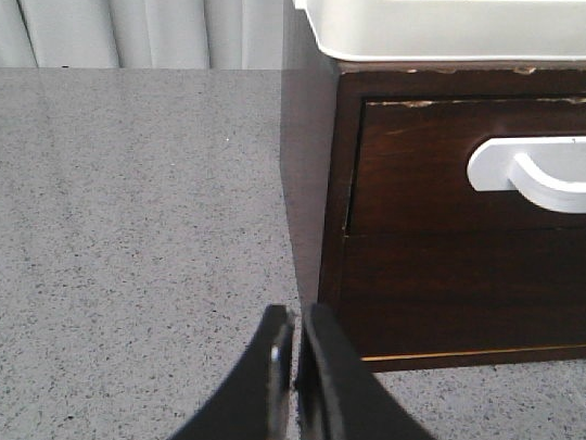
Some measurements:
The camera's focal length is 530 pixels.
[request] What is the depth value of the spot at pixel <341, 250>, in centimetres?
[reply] 28.9 centimetres.
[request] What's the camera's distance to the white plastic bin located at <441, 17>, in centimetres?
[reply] 22.7 centimetres.
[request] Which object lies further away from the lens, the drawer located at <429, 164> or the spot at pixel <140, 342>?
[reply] The spot at pixel <140, 342>.
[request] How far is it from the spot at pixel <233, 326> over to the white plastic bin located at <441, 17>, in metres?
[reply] 0.250 metres.
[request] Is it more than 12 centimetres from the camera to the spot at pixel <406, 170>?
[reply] Yes.
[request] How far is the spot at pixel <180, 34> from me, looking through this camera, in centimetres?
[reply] 70.4 centimetres.
